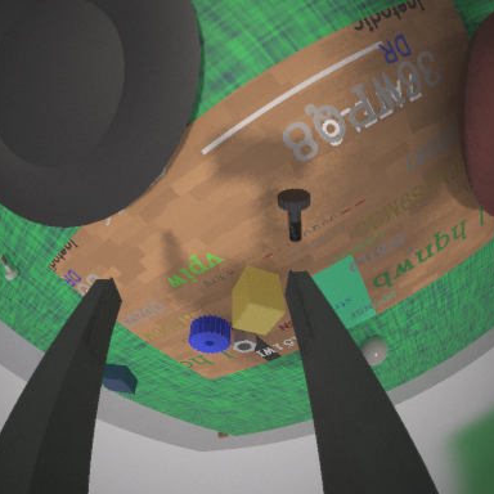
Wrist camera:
What direction, left or right, puts the gripper in line with the plate at (73, 100)?
Left

Which way must you shift to be aligned with the block at (256, 301): left or right?
Right

Robot, how far forward along the gripper's axis is the bolt at (10, 269) from your fingertips? Measure in millimeters. No need to be exact. Write numbers in words.
One hundred three millimetres

